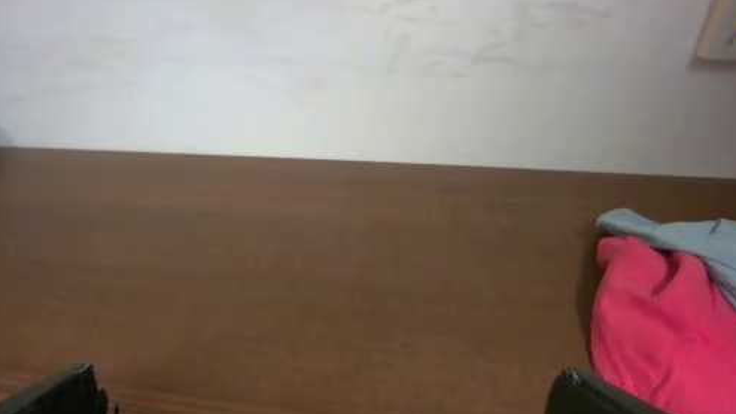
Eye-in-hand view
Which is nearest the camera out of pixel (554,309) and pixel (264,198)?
pixel (554,309)
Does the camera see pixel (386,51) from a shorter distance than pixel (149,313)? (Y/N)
N
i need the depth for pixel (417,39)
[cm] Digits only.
55.7
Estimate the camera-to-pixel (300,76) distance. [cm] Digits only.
58.0
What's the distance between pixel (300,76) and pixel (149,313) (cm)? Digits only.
33.9
